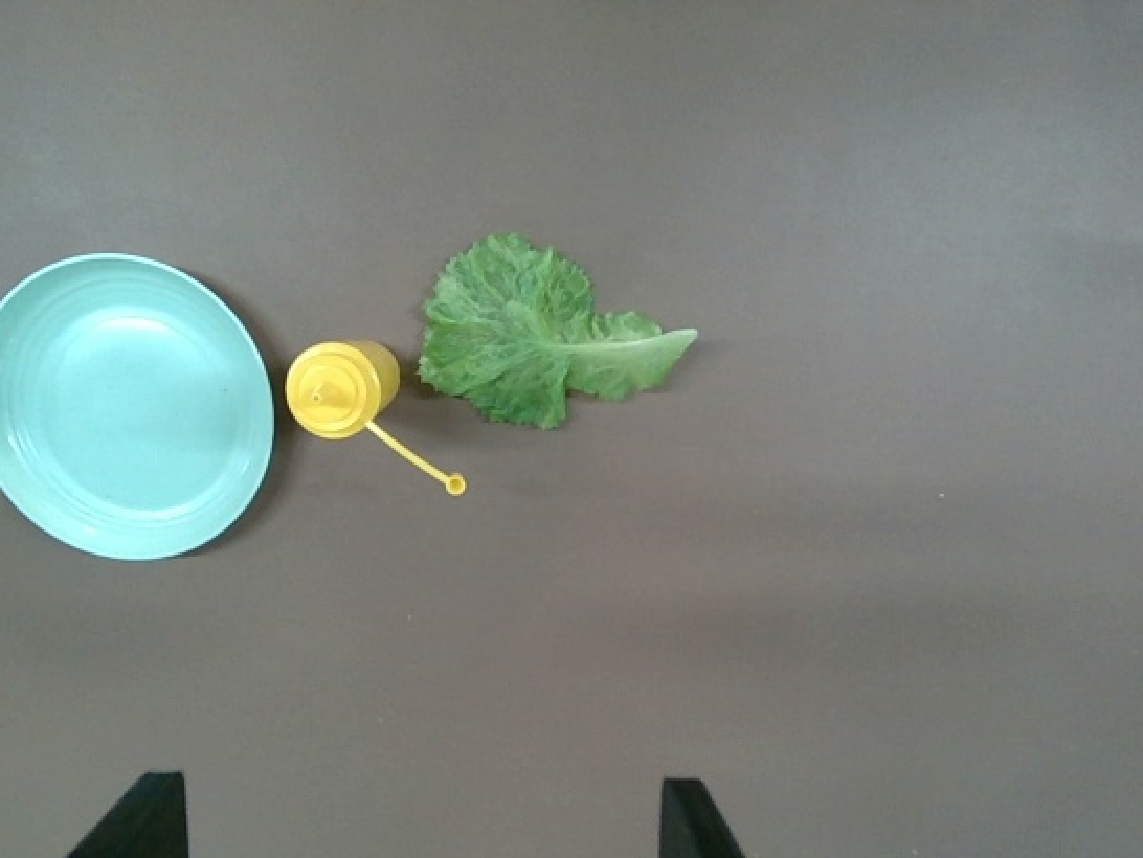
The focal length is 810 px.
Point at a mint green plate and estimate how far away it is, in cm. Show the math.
Location: (118, 388)
Opposite edges: (8, 294), (235, 520)
Size in pixels = sqrt((235 - 8)**2 + (520 - 294)**2) = 320 px
Actual size ~ 20.0 cm
Distance from the camera = focal length * actual size / size in pixels = 810 * 20.0 / 320 = 50.6 cm
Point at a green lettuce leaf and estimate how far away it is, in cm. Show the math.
Location: (518, 335)
Opposite edges: (436, 285), (626, 395)
Size in pixels = sqrt((626 - 436)**2 + (395 - 285)**2) = 220 px
Actual size ~ 14.2 cm
Distance from the camera = focal length * actual size / size in pixels = 810 * 14.2 / 220 = 52.3 cm
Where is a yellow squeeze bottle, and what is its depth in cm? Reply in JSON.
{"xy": [342, 384], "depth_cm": 39.5}
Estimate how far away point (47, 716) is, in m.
0.60
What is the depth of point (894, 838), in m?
0.61
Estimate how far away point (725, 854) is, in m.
0.12
